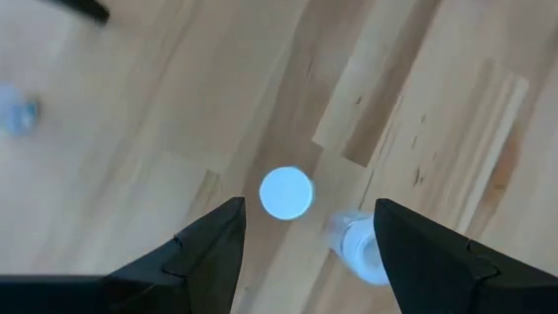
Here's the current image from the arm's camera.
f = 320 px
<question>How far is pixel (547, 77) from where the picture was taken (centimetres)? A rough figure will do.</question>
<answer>24 cm</answer>
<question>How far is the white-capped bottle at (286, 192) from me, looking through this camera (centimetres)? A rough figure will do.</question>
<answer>16 cm</answer>
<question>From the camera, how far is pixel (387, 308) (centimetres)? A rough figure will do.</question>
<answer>23 cm</answer>
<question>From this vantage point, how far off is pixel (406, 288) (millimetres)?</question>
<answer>84 mm</answer>
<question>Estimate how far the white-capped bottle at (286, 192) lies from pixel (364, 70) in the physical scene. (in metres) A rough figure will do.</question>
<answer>0.12 m</answer>
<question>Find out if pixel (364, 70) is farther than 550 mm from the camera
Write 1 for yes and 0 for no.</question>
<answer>0</answer>
